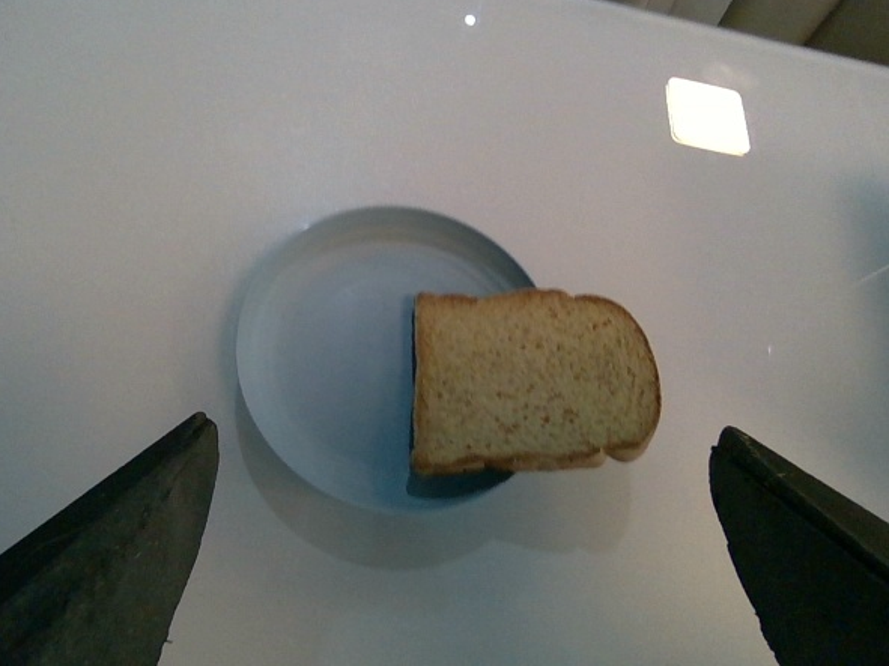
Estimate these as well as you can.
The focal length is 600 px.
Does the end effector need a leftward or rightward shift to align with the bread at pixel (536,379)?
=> right
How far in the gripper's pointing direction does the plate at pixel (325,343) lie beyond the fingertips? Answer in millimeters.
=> 241 millimeters
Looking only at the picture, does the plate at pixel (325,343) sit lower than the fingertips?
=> no
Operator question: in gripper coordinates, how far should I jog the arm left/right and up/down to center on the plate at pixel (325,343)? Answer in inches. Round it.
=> 2 inches to the left and 5 inches down
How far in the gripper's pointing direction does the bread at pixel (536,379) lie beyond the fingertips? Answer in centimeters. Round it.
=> 21 centimeters
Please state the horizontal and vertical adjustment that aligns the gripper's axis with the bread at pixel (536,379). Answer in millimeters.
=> 67 millimeters to the right and 139 millimeters down
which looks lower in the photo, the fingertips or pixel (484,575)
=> pixel (484,575)
